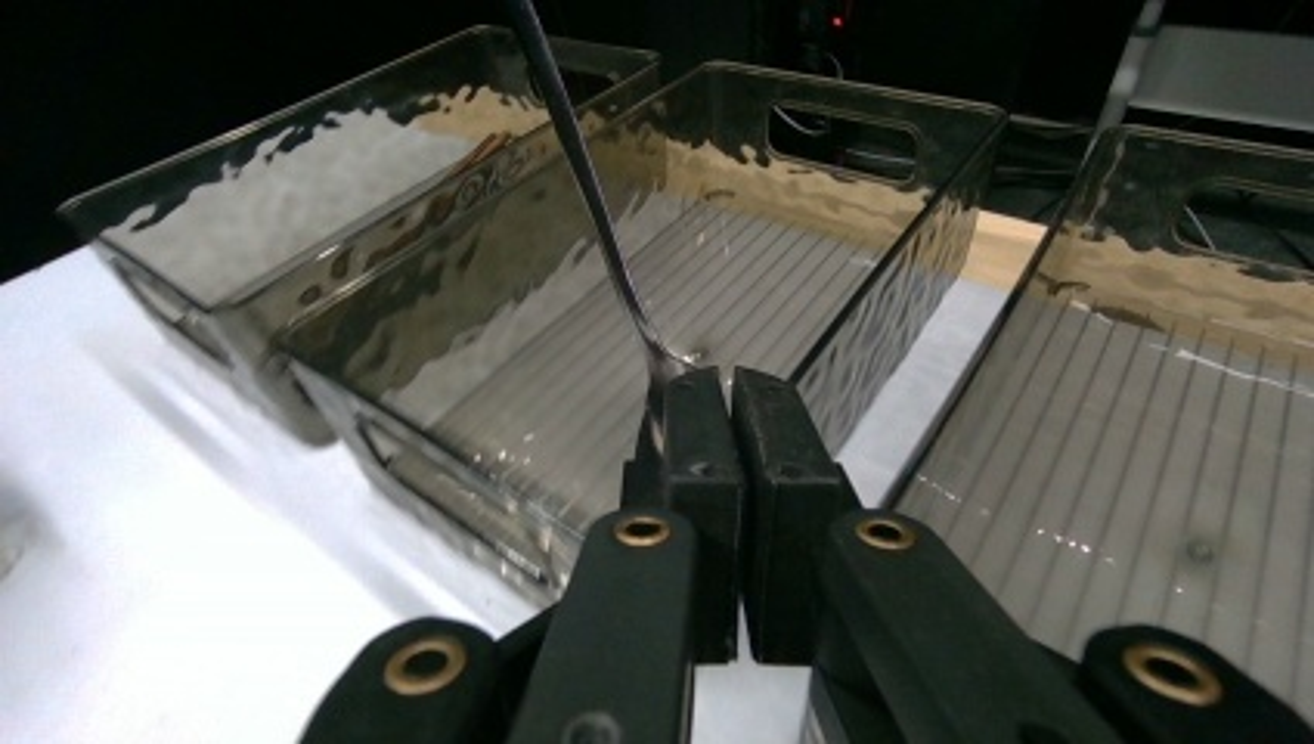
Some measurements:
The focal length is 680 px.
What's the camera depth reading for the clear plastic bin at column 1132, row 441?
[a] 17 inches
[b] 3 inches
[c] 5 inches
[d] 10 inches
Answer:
d
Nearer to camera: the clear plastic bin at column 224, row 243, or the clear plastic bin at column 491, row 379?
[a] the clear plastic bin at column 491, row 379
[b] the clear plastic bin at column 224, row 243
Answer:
a
